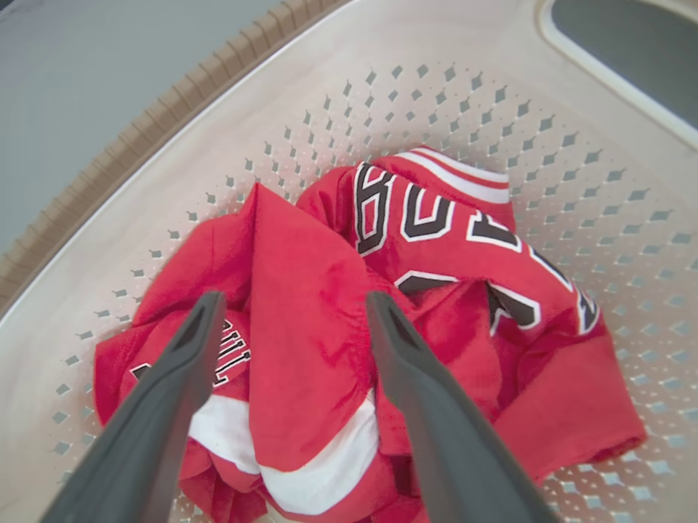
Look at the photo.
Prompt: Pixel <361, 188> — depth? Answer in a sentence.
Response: The depth is 19 centimeters.

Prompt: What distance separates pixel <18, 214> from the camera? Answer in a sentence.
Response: Its depth is about 29 centimeters.

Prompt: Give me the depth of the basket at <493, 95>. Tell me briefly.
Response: About 18 centimeters.

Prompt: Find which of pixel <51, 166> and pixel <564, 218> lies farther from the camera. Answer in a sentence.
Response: Pixel <51, 166> is further away.

